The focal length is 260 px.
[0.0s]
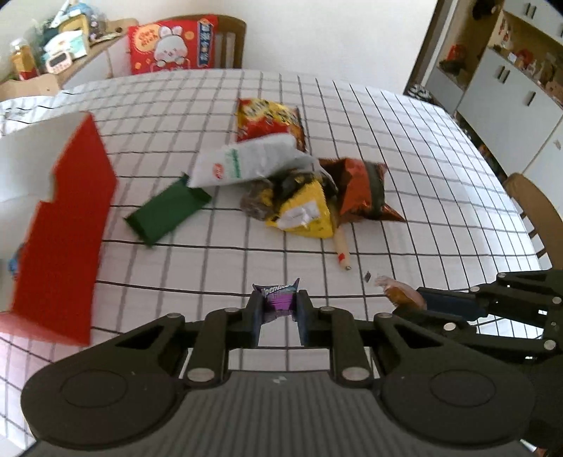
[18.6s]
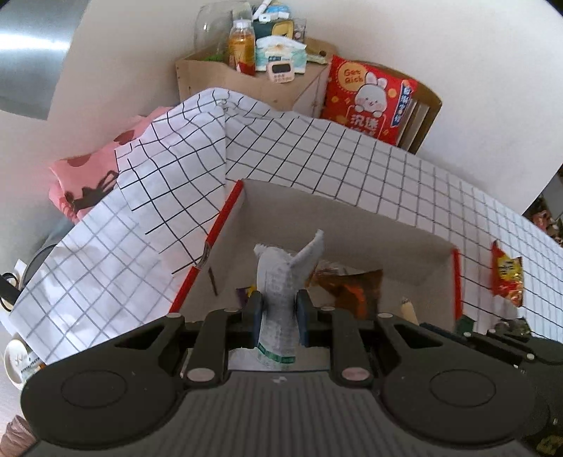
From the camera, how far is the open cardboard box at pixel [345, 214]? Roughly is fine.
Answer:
295 mm.
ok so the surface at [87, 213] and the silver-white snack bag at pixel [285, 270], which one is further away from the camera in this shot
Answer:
The surface at [87, 213].
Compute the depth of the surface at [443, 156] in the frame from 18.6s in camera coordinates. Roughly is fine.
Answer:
1053 mm.
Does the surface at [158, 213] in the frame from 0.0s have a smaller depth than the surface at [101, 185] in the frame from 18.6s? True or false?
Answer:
True.
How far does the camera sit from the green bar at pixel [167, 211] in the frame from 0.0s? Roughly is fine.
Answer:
257 mm.
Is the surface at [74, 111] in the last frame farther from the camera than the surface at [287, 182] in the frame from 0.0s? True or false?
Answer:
True.
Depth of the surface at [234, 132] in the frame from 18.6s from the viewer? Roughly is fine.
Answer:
499 mm.
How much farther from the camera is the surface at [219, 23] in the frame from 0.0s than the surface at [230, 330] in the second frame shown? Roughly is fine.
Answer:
671 mm.
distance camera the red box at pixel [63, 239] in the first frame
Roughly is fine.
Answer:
163 mm.
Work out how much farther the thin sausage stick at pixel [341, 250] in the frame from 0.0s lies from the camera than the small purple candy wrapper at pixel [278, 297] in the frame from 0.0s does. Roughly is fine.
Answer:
116 mm.
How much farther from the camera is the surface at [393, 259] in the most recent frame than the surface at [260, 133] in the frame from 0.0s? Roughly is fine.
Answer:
42 mm.
